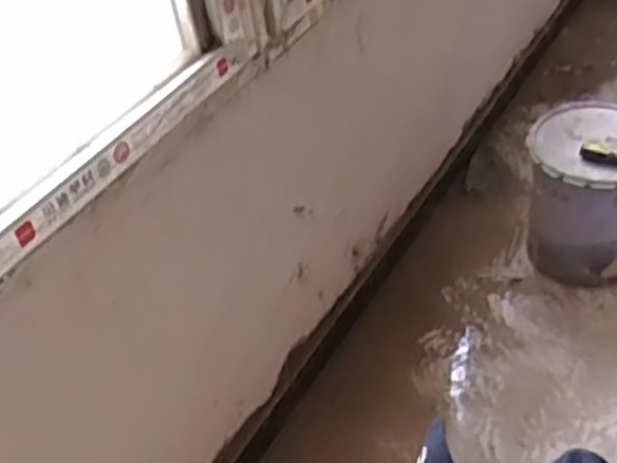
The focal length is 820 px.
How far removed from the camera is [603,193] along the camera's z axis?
1.635 m

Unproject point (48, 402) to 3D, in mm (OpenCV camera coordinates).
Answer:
(-340, 223, 1093)

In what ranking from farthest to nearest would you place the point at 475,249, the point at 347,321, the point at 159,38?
the point at 475,249
the point at 347,321
the point at 159,38

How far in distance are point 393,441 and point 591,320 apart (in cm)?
51.9

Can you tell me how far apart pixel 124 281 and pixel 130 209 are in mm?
117

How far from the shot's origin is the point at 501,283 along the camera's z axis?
1.843m

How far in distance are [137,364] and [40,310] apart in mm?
264

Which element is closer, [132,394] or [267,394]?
[132,394]

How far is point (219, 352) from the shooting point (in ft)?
4.589

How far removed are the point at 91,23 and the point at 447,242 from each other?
1.072 meters

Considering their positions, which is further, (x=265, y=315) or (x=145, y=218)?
(x=265, y=315)

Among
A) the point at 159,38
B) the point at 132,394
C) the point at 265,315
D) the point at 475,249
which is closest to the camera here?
the point at 159,38

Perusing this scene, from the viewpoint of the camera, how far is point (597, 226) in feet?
5.555

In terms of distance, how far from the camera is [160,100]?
1.072m

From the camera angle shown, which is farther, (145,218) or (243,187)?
(243,187)

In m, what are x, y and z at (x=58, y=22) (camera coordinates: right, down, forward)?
(-0.345, -0.289, 1.154)

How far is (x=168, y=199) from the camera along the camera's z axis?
1.178 meters

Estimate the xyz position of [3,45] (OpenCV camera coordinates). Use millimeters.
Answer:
(-427, -260, 1176)

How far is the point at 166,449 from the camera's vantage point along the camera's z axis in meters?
1.353

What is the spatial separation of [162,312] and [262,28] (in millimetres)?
452

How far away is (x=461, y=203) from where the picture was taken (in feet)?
6.688

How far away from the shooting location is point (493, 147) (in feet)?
7.199

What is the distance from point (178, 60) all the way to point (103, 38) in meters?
0.141
